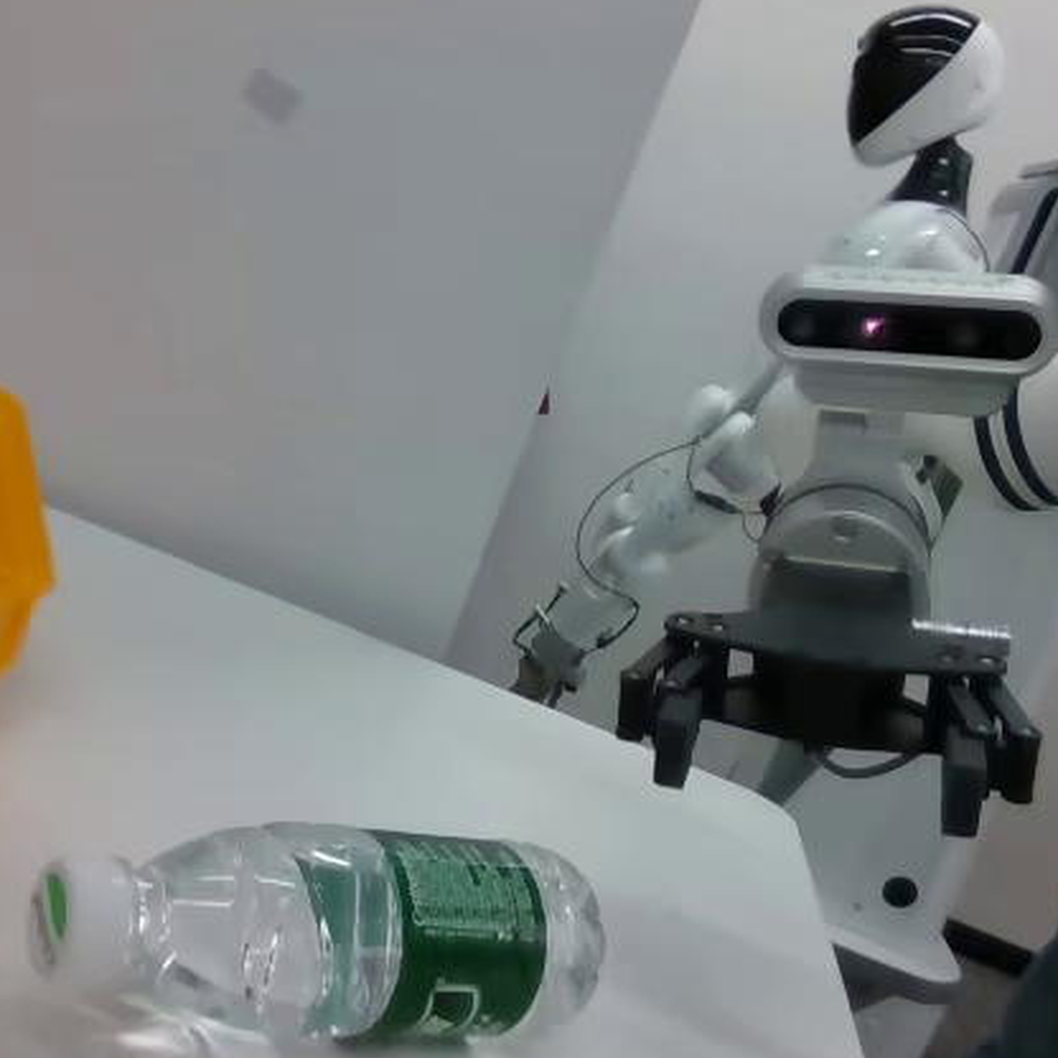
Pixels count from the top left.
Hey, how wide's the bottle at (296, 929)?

59 mm

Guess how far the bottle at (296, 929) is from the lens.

435 mm

